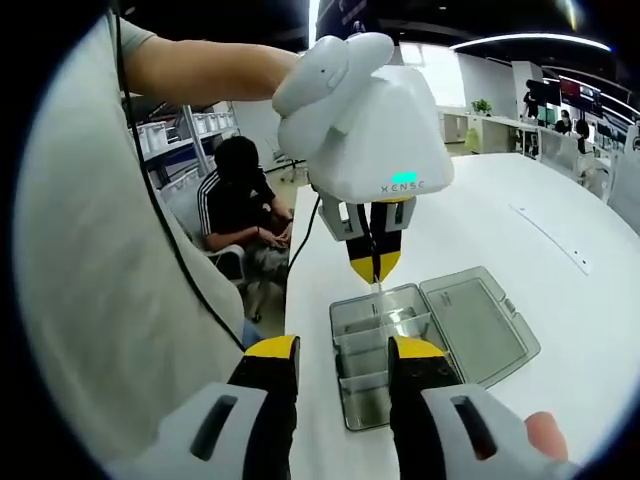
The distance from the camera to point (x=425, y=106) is 2.6in.
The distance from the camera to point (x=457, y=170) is 25.9in.
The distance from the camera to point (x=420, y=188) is 3.1in.
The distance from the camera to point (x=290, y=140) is 2.7in.
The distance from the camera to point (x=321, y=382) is 8.6in.
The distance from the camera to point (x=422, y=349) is 3.4in.
